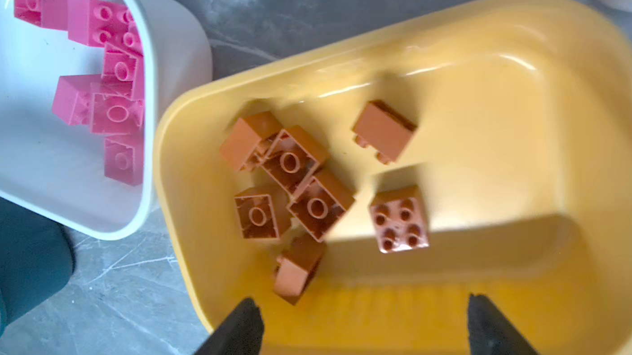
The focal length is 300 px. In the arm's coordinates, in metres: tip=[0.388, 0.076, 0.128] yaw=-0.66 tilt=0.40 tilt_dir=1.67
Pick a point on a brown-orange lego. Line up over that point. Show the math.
Brown-orange lego: at (384, 130)
Spot straight below the gripper: (405, 203)
Offset right in the picture ≈ -0.012 m
Offset up in the picture ≈ 0.044 m
Picture right, in the arm's axes = (cos(yaw), sin(yaw)) = (cos(-0.66), sin(-0.66)) = (0.790, -0.613)
Picture up, in the arm's axes = (-sin(yaw), cos(yaw)) = (0.613, 0.790)
Move = offset right * picture right + offset up * picture up = -0.012 * (0.790, -0.613) + 0.044 * (0.613, 0.790) = (0.017, 0.042) m
New position = tip + move = (0.388, 0.076) + (0.017, 0.042) = (0.405, 0.118) m
Distance to move = sqrt(0.017^2 + 0.042^2) = 0.045 m
Lined up to begin with (within 0.02 m)? 0.045 >= 0.02, so no
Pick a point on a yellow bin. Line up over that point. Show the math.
Yellow bin: at (516, 77)
Spot straight below the gripper: (405, 203)
Offset right in the picture ≈ 0.059 m
Offset up in the picture ≈ 0.071 m
Picture right, in the arm's axes = (cos(yaw), sin(yaw)) = (cos(-0.66), sin(-0.66)) = (0.790, -0.613)
Picture up, in the arm's axes = (-sin(yaw), cos(yaw)) = (0.613, 0.790)
Move = offset right * picture right + offset up * picture up = 0.059 * (0.790, -0.613) + 0.071 * (0.613, 0.790) = (0.090, 0.020) m
New position = tip + move = (0.388, 0.076) + (0.090, 0.020) = (0.478, 0.096) m
Distance to move = sqrt(0.090^2 + 0.020^2) = 0.092 m
Lined up to begin with (within 0.02 m)? 0.092 >= 0.02, so no
